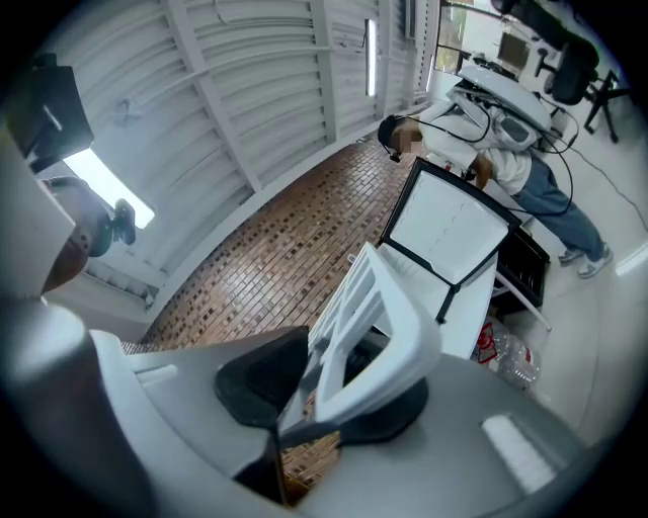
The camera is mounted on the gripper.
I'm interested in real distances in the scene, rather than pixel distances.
The Euclidean distance from the spot at pixel 248,147 to the spot at pixel 314,141 measures 1.08 m.
From the look of it, the spot at pixel 330,119 is 1.87 m from the camera.
The depth of the spot at pixel 344,180 is 1.57 m.
Of the spot at pixel 256,253 and the spot at pixel 239,178, the lower depth value goes to the spot at pixel 256,253.
The spot at pixel 248,147 is at a depth of 1.40 m.
The distance between the lens and the spot at pixel 314,141 is 2.03 m.
A straight line from the spot at pixel 344,180 to the spot at pixel 256,253 would be 1.18 m long.
